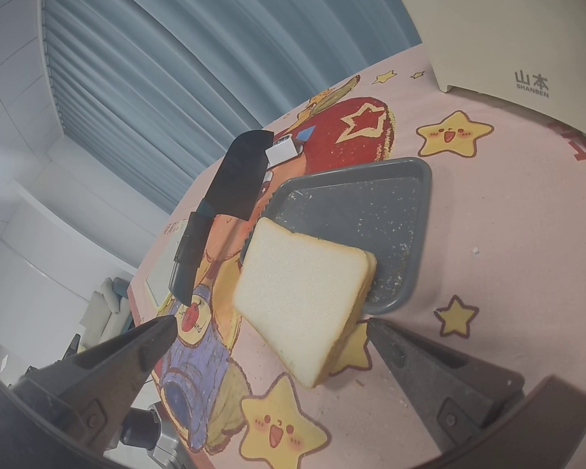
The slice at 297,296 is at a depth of 0.113 m.
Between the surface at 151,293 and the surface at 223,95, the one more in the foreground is the surface at 151,293.
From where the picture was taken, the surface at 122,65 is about 0.810 m away.
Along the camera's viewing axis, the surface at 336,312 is 0.094 m out.
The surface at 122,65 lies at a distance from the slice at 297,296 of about 1.797 m.
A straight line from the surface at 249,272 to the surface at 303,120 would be 0.323 m long.
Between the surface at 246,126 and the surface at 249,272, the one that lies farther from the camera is the surface at 246,126.
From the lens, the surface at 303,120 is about 0.353 m away.
